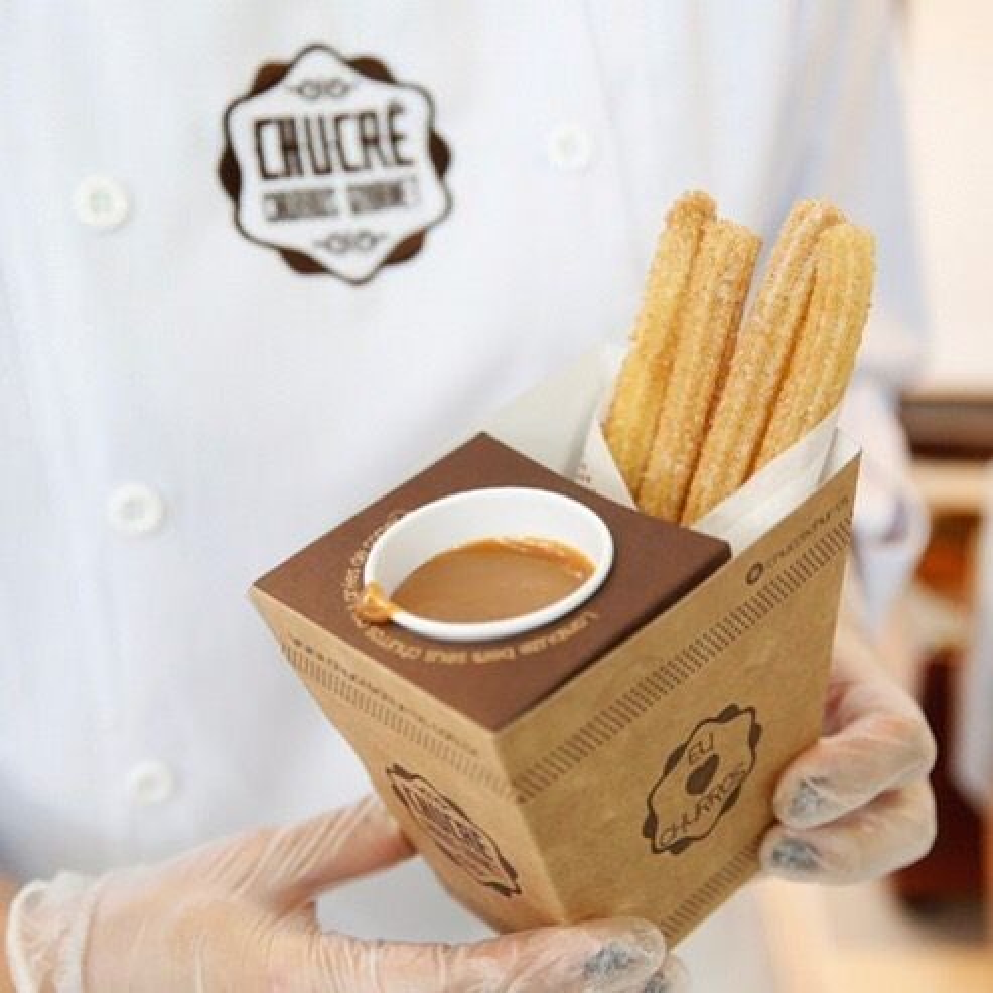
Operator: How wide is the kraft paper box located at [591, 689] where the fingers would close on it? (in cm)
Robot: 11.0 cm.
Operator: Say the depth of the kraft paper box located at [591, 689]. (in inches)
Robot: 16.2 in.
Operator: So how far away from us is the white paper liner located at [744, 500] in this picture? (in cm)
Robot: 45.6 cm.
